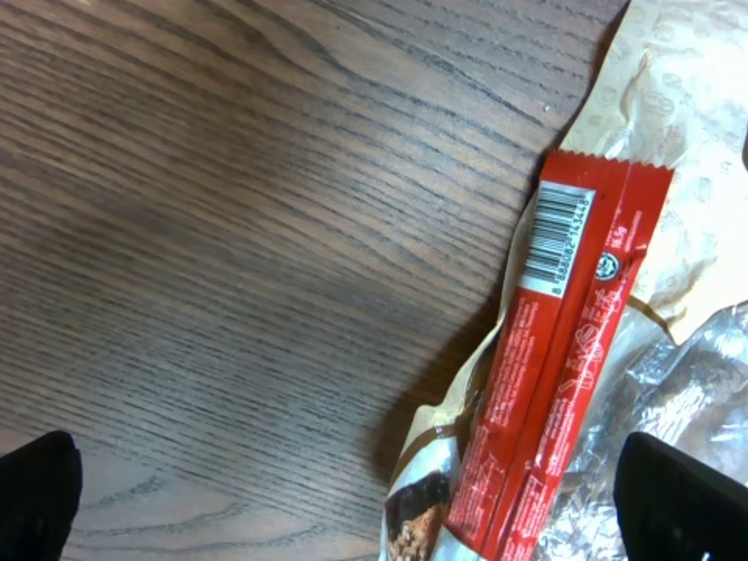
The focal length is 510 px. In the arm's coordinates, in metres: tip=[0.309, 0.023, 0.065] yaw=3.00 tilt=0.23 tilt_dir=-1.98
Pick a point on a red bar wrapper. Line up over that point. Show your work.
Red bar wrapper: pixel (600, 195)
Going straight down, the gripper lands at: (324, 330)
Offset right in the image: about 0.078 m
Offset up in the image: about 0.047 m
Image right, in the arm's axes = (cos(yaw), sin(yaw)) = (cos(3.00), sin(3.00)) = (-0.990, 0.141)
Image up, in the arm's axes = (-sin(yaw), cos(yaw)) = (-0.141, -0.990)
Move = offset right * image right + offset up * image up = 0.078 * (-0.990, 0.141) + 0.047 * (-0.141, -0.990) = (-0.084, -0.036) m
Goal = tip + move = (0.309, 0.023) + (-0.084, -0.036) = (0.225, -0.013) m
Length of the move = sqrt((-0.084)^2 + (-0.036)^2) = 0.091 m
Already lined up (within 0.02 m)? 0.091 >= 0.02, so no
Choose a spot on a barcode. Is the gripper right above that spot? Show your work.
Barcode: pixel (563, 201)
Going straight down, the gripper lands at: (324, 330)
Offset right in the image: about 0.069 m
Offset up in the image: about 0.044 m
Image right, in the arm's axes = (cos(yaw), sin(yaw)) = (cos(3.00), sin(3.00)) = (-0.990, 0.141)
Image up, in the arm's axes = (-sin(yaw), cos(yaw)) = (-0.141, -0.990)
Move = offset right * image right + offset up * image up = 0.069 * (-0.990, 0.141) + 0.044 * (-0.141, -0.990) = (-0.075, -0.034) m
Goal = tip + move = (0.309, 0.023) + (-0.075, -0.034) = (0.234, -0.011) m
Length of the move = sqrt((-0.075)^2 + (-0.034)^2) = 0.082 m
Lined up (within 0.02 m)? 0.082 >= 0.02, so no
